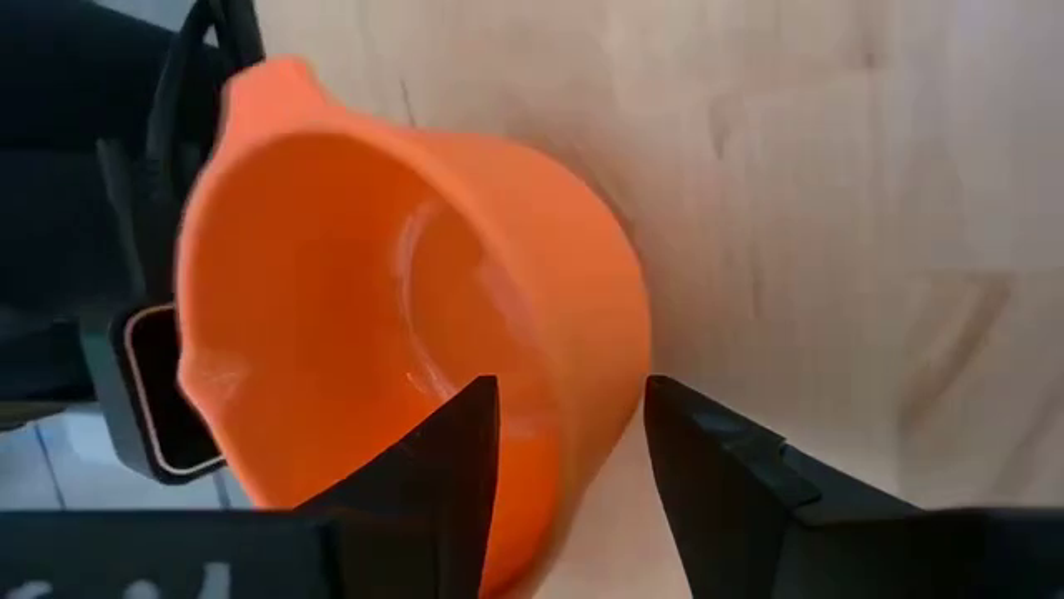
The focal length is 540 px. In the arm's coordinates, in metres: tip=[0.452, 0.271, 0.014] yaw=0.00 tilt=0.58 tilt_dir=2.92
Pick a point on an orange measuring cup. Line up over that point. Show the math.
Orange measuring cup: pixel (401, 300)
Spot straight below the gripper: (611, 372)
Error right in the picture: about -0.057 m
Error up in the picture: about 0.011 m
Picture right, in the arm's axes = (cos(yaw), sin(yaw)) = (cos(0.00), sin(0.00)) = (1.000, 0.000)
Picture up, in the arm's axes = (-sin(yaw), cos(yaw)) = (0.000, 1.000)
Move = error right * picture right + error up * picture up = -0.057 * (1.000, 0.000) + 0.011 * (0.000, 1.000) = (-0.057, 0.011) m
Target = tip + move = (0.452, 0.271) + (-0.057, 0.011) = (0.395, 0.282) m
Length of the move = sqrt((-0.057)^2 + 0.011^2) = 0.058 m
Lined up before the move (within 0.02 m)? 0.058 >= 0.02, so no
